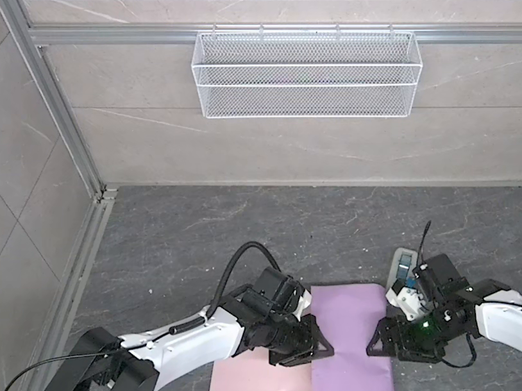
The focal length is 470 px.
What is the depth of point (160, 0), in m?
0.892
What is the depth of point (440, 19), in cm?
92.6
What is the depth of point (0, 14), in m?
0.876
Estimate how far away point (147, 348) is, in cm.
50.7
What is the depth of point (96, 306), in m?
1.008
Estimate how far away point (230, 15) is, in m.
0.918
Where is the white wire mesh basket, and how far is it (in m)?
(233, 83), 0.952 m
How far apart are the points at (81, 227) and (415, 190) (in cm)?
87.3
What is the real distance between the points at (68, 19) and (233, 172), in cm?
50.3
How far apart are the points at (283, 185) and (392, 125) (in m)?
0.318
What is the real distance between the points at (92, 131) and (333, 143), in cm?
59.2
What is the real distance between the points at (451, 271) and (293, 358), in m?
0.298
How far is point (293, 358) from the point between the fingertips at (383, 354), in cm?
19.2
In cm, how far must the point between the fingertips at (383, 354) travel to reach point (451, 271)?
22.8
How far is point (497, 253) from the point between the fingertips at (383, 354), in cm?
41.8
